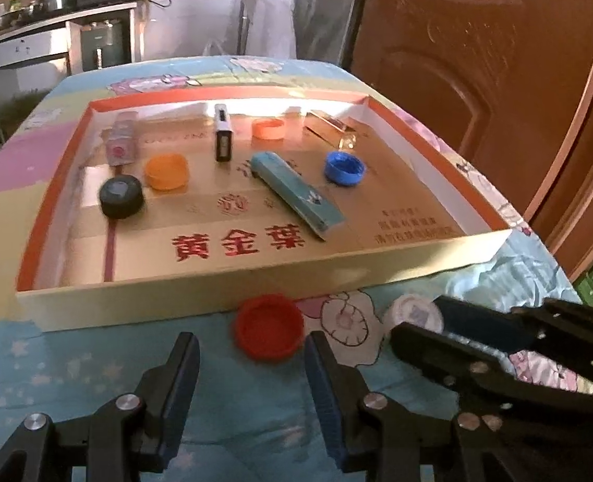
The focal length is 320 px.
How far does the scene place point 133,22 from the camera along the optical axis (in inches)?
42.99

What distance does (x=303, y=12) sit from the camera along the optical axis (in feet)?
4.88

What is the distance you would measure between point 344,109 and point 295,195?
18.9 cm

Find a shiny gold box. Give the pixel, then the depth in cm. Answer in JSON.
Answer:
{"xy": [331, 128], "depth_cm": 27.9}

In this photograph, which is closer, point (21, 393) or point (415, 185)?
point (21, 393)

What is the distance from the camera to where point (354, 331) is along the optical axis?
0.15 metres

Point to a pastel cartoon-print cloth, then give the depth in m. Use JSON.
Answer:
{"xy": [60, 373], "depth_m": 0.104}

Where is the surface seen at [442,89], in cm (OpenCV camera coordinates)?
(37.1, -37.2, 67.2)

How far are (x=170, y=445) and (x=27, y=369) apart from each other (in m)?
0.10

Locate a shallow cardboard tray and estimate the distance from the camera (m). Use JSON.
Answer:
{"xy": [269, 279], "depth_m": 0.140}

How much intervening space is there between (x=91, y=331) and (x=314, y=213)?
0.14 meters

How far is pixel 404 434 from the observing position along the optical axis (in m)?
0.07

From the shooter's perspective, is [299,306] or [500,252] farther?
[500,252]

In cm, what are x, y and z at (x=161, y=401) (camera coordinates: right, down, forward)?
(-3.5, 4.2, 7.1)

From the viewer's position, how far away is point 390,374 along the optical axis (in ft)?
0.46

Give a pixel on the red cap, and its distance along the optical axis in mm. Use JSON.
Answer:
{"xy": [270, 327], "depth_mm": 140}

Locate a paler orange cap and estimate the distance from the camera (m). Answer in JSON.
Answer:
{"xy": [269, 129], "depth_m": 0.264}

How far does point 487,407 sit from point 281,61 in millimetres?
615

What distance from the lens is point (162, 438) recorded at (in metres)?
0.06

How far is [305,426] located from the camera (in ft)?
0.38

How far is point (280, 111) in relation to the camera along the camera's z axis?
31.6 cm

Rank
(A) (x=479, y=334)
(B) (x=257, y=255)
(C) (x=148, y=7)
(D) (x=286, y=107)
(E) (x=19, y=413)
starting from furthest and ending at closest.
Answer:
(C) (x=148, y=7) > (D) (x=286, y=107) > (B) (x=257, y=255) > (A) (x=479, y=334) > (E) (x=19, y=413)

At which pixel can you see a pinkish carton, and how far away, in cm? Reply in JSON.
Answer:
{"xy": [121, 140], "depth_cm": 19.9}
